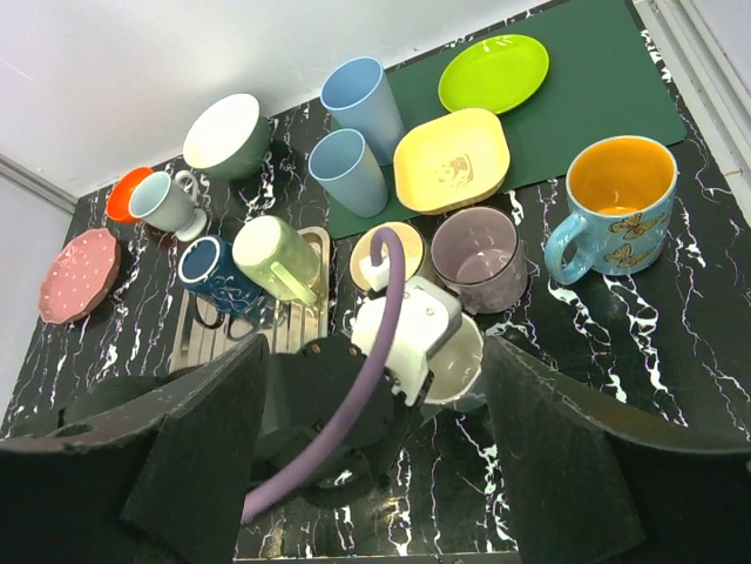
Using column numbers that increase to the right, is the column of the pale green mug located at column 272, row 253 the bigger number compared with the purple mug located at column 478, row 252? Answer: No
To widen the gap between the purple mug located at column 478, row 252 and the handle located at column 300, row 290, which way in the picture should the purple mug located at column 478, row 252 be slid, left or right? Answer: Right
Would a leftward sideways sweep of the gripper, in the camera's view, be the direction that could clip the handle? Answer: Yes
